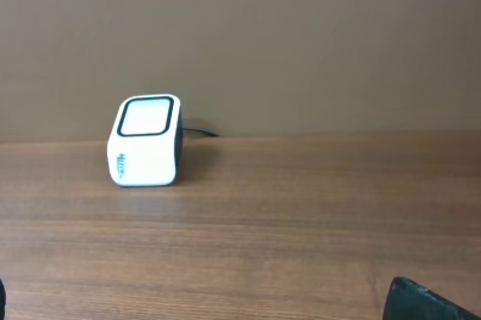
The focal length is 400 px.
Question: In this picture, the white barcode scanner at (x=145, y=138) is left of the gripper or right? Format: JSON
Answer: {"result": "left"}

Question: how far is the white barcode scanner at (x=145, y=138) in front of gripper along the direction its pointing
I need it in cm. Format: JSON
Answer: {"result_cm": 40}

